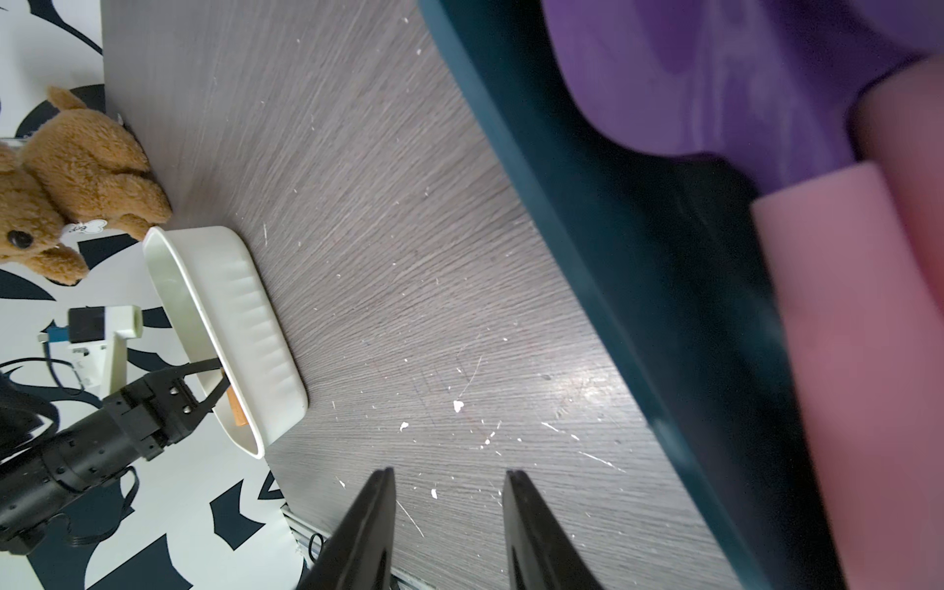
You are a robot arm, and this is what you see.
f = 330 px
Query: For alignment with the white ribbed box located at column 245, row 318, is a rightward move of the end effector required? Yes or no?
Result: No.
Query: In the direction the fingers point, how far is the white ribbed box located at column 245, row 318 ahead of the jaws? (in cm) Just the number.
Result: 21.8
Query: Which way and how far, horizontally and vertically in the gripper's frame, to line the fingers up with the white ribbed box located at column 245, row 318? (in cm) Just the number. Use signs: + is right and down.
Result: [-20.8, 7.4]
